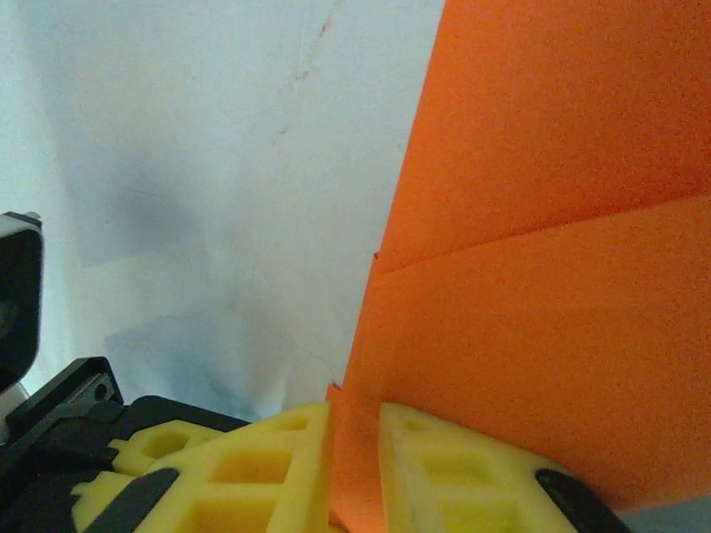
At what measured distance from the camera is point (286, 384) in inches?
4.67

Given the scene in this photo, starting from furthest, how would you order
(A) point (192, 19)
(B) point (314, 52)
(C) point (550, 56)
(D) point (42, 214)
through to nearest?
1. (D) point (42, 214)
2. (A) point (192, 19)
3. (B) point (314, 52)
4. (C) point (550, 56)

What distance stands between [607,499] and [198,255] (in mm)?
113

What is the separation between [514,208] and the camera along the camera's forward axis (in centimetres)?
6.1

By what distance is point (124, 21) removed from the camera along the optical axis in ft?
0.39

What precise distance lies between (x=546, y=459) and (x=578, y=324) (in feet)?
0.08

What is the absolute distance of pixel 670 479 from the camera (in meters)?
0.06

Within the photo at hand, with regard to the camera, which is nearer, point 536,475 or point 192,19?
point 536,475

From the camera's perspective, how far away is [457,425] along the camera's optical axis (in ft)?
0.26

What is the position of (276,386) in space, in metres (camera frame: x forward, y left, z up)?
(0.123, 0.022, -0.034)

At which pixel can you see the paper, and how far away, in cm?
[556,222], 5.8 cm

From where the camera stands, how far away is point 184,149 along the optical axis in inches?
4.62

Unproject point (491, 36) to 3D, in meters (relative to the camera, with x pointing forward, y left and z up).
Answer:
(0.057, -0.018, 0.030)

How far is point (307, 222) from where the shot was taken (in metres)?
0.09

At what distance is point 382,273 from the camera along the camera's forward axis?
8.1cm

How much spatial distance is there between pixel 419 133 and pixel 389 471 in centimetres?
5.8

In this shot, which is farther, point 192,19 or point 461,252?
point 192,19

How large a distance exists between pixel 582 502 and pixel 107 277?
197mm
